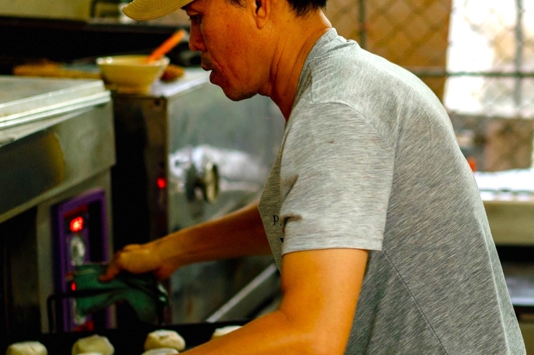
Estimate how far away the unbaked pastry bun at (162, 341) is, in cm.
218.9
